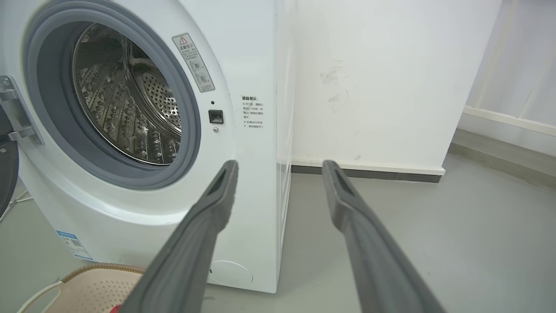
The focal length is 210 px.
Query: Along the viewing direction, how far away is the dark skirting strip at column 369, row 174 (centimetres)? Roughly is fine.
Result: Looks like 100cm.
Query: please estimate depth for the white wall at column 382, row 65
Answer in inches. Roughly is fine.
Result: Maybe 31in.
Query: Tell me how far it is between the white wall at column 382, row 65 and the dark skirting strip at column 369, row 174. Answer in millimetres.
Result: roughly 478mm
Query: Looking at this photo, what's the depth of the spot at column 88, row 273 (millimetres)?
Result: I'd estimate 457mm.
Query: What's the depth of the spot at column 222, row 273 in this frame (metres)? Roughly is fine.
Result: Approximately 0.53m.
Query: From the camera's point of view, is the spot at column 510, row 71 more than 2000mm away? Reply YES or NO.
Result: NO
